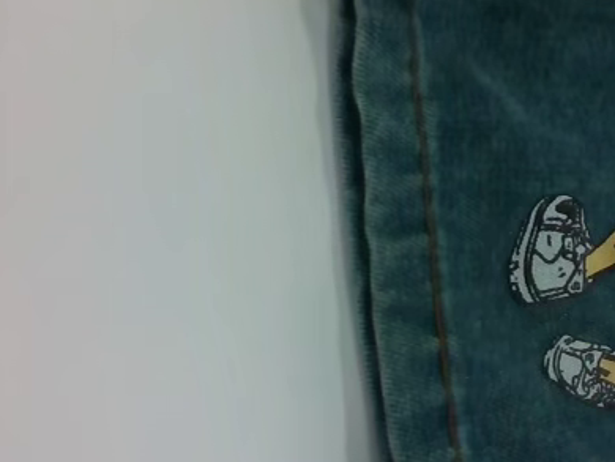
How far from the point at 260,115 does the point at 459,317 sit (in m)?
0.060

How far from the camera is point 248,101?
0.195 m

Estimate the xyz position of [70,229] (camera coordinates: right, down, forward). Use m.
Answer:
(-0.042, 0.000, 0.174)

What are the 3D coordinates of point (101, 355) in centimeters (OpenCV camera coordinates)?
(-3.6, 2.2, 17.2)

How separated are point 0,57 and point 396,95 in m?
0.079

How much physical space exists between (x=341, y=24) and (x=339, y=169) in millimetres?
32

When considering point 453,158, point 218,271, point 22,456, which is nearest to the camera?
point 22,456

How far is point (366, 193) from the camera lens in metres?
0.201

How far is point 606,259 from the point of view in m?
0.225

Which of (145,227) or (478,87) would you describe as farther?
(478,87)

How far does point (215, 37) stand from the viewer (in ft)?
0.637

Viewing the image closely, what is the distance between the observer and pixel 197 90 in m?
0.190

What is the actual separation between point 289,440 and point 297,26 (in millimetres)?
85

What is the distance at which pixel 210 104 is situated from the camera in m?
0.191

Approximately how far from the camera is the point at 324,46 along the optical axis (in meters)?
0.205

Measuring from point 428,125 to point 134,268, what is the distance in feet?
0.235

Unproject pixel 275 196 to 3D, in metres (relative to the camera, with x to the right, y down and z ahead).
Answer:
(-0.006, -0.007, 0.194)

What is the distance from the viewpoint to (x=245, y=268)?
18.8 centimetres

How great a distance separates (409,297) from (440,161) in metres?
0.031

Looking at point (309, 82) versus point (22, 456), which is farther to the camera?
point (309, 82)

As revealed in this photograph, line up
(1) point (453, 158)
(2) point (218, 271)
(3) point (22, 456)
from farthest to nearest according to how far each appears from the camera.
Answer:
(1) point (453, 158)
(2) point (218, 271)
(3) point (22, 456)

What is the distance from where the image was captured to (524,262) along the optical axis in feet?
0.705

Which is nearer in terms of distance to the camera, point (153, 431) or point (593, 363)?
point (153, 431)
